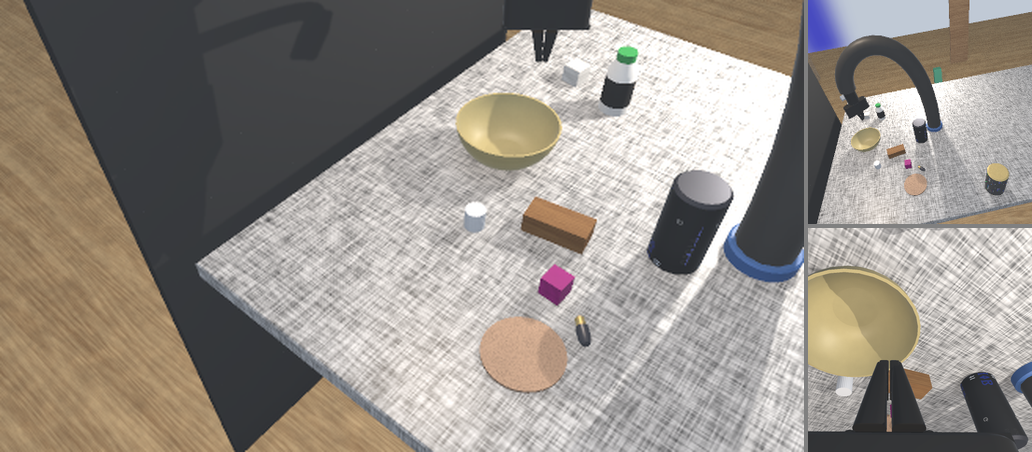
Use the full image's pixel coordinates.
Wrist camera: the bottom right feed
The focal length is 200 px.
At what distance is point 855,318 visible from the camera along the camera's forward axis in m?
0.259

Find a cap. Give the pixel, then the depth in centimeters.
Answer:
(844, 385), 32.0 centimeters

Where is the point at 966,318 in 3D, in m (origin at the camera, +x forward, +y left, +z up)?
(0.299, -0.065, 0.031)

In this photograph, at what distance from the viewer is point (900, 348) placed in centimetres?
25.9

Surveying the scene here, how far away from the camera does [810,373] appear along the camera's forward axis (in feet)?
1.064

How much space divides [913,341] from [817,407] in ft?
1.015

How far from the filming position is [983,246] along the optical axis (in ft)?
0.761

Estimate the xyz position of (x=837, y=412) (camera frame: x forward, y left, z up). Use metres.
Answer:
(0.426, 0.190, -0.167)

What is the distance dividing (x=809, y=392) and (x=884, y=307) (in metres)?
0.250

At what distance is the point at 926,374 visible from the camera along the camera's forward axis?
14.78 inches

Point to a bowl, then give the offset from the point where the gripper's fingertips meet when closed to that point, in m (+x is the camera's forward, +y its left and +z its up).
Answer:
[848,321], offset (0.127, 0.077, 0.043)

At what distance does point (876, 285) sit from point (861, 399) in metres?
0.270

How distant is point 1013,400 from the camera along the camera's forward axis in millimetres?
493

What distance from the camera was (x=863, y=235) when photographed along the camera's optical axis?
0.197 m

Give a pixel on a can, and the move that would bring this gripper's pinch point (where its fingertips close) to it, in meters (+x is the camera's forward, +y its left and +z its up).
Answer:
(991, 407), offset (0.208, -0.133, -0.092)

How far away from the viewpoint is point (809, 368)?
1.034 feet

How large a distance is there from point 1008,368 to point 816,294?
1.174ft
